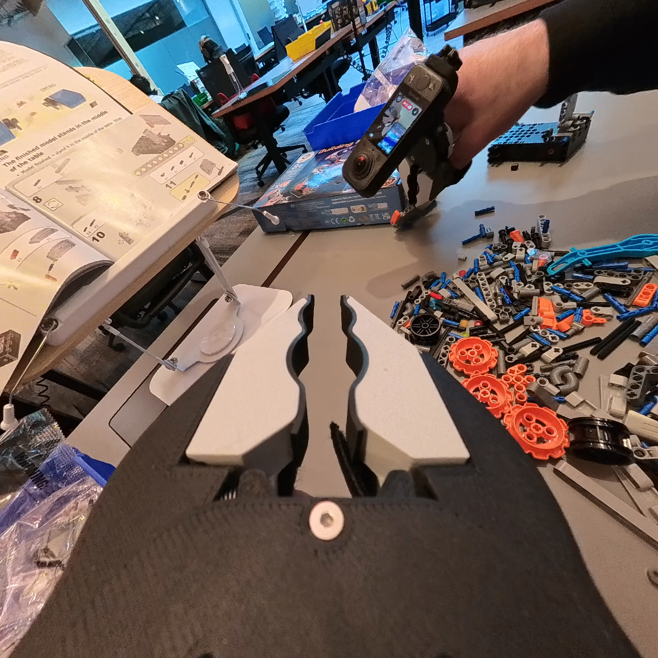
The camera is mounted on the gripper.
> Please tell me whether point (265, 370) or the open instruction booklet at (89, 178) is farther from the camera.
the open instruction booklet at (89, 178)
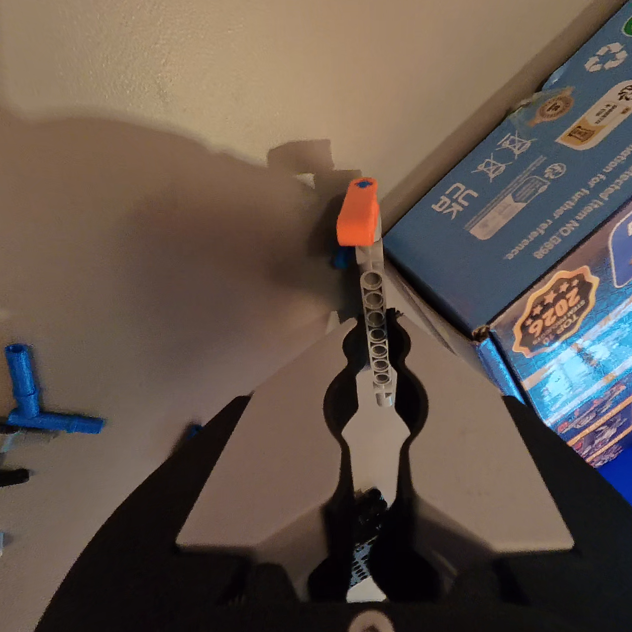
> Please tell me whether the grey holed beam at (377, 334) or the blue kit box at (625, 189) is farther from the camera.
the grey holed beam
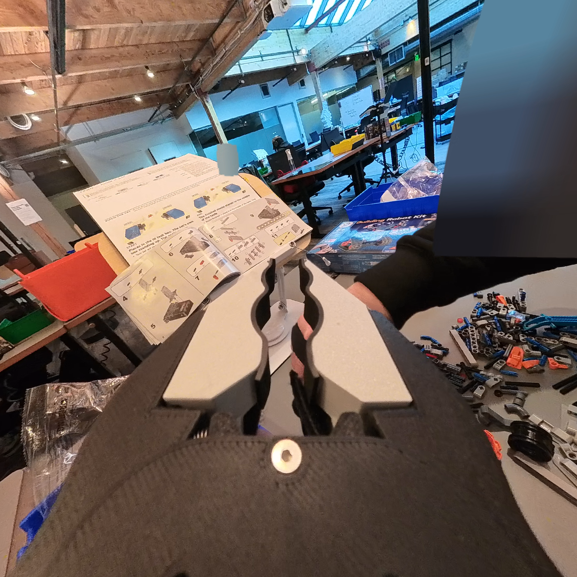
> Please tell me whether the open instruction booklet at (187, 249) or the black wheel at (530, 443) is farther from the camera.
the open instruction booklet
